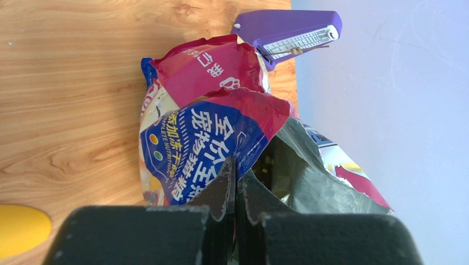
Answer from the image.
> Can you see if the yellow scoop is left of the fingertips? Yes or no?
Yes
